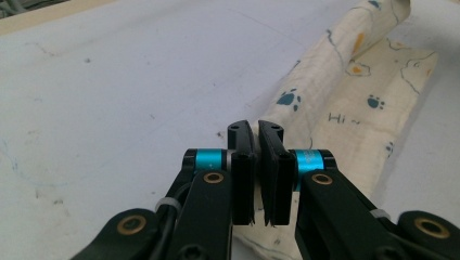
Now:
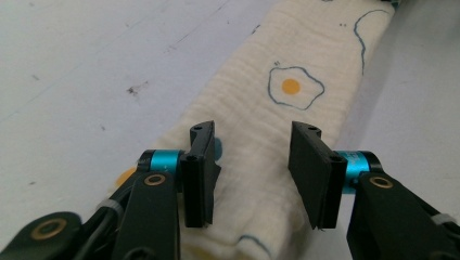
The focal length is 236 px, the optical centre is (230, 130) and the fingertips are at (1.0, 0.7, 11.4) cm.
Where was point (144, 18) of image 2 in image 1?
[227, 81]
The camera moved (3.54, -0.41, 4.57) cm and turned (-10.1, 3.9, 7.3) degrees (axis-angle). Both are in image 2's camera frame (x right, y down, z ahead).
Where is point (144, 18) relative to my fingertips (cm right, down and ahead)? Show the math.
Match in image 1: (227, 81)
Lens distortion: small
Corrected for the turn = (227, 81) rotated by (10.1, -3.9, -7.3) degrees = (201, 37)
Shift in x = 201 - 144 = 57 px
Pixels from centre = 201 - 230 = -29 px
Depth = (focal length × move right - pixels from centre × move ahead) / shift = (236 × 3.54 - (-29) × 4.57) / 57 = (835.44 - (-132.53)) / 57 = 967.97 / 57 = 17.0 cm
Right of the camera = (x - centre x) × depth / focal length = (144 - 230) × 17.0 / 236 = -6.2 cm
Down from the camera = (y - centre y) × depth / focal length = (18 - 130) × 17.0 / 236 = -8.1 cm
Offset = (right, down, depth) - fingertips = (-6.2, -8.1, 17.0) - (1.0, 0.7, 11.4) = (-7.2, -8.8, 5.6) cm
Would closing now pinch that exact spot? no
